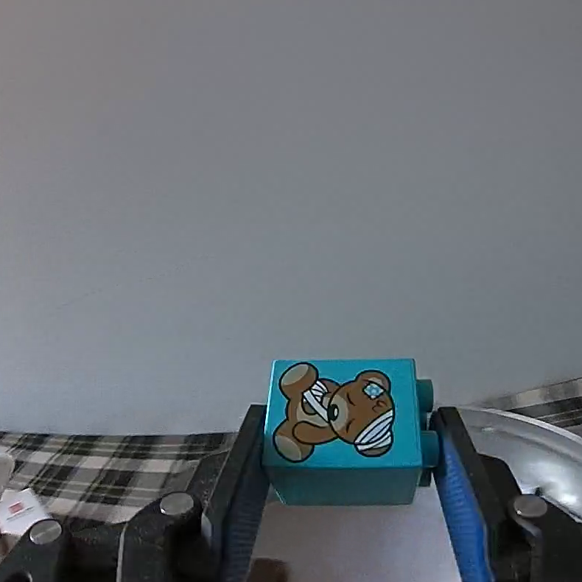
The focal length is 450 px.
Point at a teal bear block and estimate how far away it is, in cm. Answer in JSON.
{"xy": [342, 430], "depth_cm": 10.2}
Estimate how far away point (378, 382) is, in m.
0.11
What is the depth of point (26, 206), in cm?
35.5
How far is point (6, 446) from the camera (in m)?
0.37
